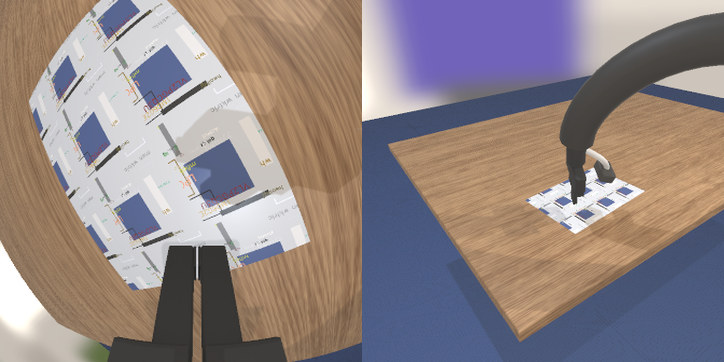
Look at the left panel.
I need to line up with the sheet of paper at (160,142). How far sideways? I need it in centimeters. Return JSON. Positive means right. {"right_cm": -2.8}
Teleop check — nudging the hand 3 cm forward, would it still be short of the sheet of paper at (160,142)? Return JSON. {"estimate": true}
